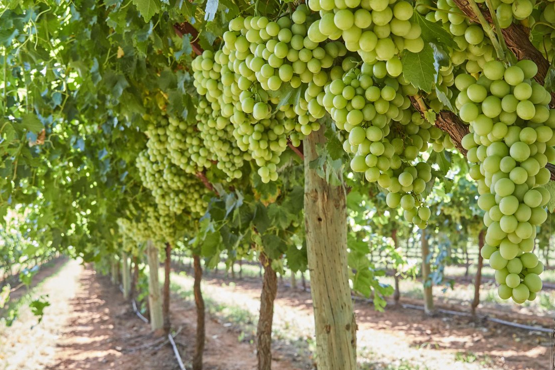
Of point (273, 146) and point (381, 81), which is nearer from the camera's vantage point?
point (381, 81)

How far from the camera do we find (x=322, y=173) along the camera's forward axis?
97.0 inches

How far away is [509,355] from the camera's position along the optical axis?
30.9ft

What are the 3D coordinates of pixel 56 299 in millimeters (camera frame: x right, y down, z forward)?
(-8114, 4248, 21918)

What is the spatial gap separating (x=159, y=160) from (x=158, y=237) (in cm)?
213

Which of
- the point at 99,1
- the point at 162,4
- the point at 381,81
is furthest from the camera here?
the point at 99,1

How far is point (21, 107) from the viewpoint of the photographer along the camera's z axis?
4.83m

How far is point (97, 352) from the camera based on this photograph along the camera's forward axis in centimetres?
1161

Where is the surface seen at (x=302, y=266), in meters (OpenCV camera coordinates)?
(0.17, 0.53, 3.68)

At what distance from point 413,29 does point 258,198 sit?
2685 mm

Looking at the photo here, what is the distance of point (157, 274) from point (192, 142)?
7.74 metres

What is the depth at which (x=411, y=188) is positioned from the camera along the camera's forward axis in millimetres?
1401

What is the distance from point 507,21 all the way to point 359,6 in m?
0.31

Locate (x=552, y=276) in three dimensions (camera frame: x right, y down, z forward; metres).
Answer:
(10.03, 3.32, 19.92)

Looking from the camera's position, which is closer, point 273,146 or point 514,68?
point 514,68

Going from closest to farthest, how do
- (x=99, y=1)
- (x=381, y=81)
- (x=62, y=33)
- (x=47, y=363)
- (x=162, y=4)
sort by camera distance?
1. (x=381, y=81)
2. (x=162, y=4)
3. (x=99, y=1)
4. (x=62, y=33)
5. (x=47, y=363)

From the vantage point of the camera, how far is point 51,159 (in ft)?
17.8

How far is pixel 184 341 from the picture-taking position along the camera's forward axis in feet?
34.7

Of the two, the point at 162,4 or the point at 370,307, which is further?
the point at 370,307

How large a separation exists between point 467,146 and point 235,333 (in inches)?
445

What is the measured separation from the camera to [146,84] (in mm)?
3365

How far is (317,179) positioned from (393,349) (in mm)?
7973

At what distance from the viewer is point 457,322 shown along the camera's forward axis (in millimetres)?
12422
